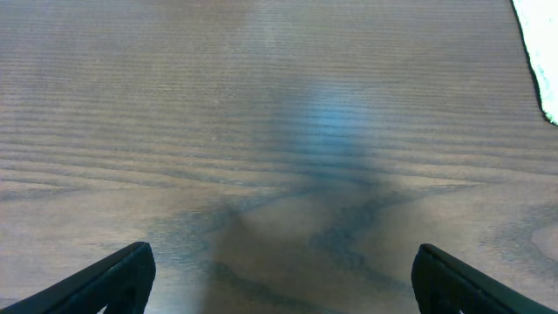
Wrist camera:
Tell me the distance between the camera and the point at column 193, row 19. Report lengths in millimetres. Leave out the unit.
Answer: 242
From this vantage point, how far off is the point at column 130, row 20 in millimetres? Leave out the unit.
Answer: 240
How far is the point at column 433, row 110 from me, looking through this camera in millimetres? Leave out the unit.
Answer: 207
